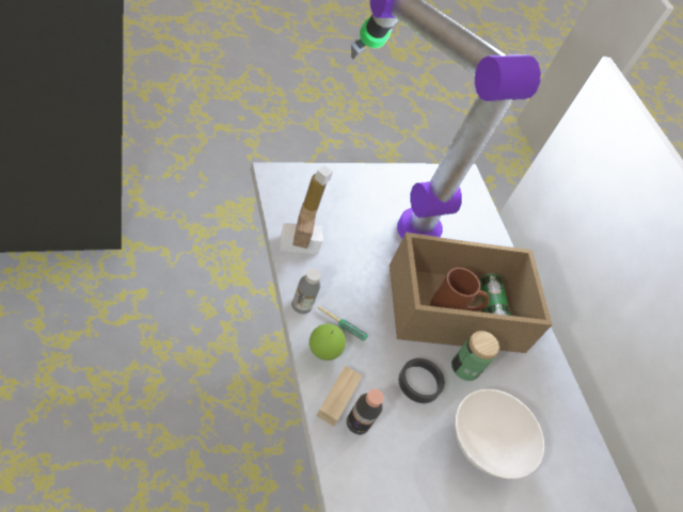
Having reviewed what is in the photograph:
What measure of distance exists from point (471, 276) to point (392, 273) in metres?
0.18

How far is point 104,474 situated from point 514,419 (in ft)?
4.10

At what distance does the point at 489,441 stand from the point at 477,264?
40.8 cm

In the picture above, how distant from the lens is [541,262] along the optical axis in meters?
1.95

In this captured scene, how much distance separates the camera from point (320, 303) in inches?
58.25

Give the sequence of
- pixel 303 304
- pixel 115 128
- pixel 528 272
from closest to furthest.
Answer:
pixel 303 304
pixel 528 272
pixel 115 128

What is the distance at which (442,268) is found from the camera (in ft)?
5.24

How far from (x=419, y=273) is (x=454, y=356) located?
22.6cm

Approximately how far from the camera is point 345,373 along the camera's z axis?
1356 mm

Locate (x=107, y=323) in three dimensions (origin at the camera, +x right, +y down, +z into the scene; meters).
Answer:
(-0.797, 0.231, 2.293)

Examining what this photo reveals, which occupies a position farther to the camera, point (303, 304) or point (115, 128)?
point (115, 128)

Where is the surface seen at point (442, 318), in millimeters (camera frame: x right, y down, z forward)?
(206, 128, 1414)

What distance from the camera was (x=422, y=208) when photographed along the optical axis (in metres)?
1.56

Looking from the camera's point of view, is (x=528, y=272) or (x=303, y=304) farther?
(x=528, y=272)

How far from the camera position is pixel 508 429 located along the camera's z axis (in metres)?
1.40

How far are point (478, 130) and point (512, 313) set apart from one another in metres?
0.46

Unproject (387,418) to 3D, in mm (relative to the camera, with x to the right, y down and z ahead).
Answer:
(91, 320, 1353)

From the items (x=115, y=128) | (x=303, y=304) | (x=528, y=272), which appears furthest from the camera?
(x=115, y=128)

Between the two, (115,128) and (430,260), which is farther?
(115,128)

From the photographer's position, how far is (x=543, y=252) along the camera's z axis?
6.348ft

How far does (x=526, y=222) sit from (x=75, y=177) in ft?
4.58

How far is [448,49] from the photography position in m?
1.40

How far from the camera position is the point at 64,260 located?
239.7 cm
